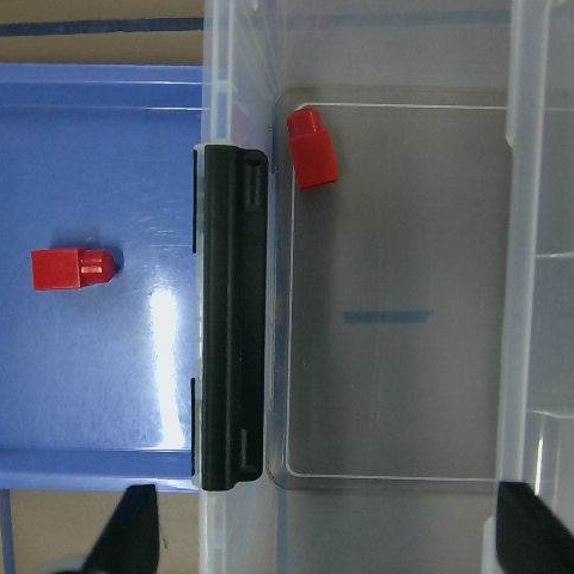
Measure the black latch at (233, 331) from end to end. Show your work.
Real size ≈ 17.6 cm
Endpoints: (233, 147), (233, 484)
Size in pixels = 484 - 147 = 337 px
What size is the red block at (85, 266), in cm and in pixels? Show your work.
Real size ≈ 6.2 cm
Endpoints: (32, 270), (115, 265)
Size in pixels = √((115 - 32)² + (270 - 265)²) = 83 px
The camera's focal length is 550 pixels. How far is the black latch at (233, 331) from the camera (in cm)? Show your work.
Distance from the camera = focal length · real size / size in pixels = 550 · 17.6 / 337 = 28.7 cm
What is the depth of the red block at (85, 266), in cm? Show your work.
Distance from the camera = focal length · real size / size in pixels = 550 · 6.2 / 83 = 41.1 cm
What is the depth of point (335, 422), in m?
0.465
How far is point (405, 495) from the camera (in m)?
0.469
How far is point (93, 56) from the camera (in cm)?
44.5
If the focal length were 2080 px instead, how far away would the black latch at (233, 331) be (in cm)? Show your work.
Distance from the camera = focal length · real size / size in pixels = 2080 · 17.6 / 337 = 108.6 cm
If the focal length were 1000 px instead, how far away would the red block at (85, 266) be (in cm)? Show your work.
Distance from the camera = focal length · real size / size in pixels = 1000 · 6.2 / 83 = 74.7 cm
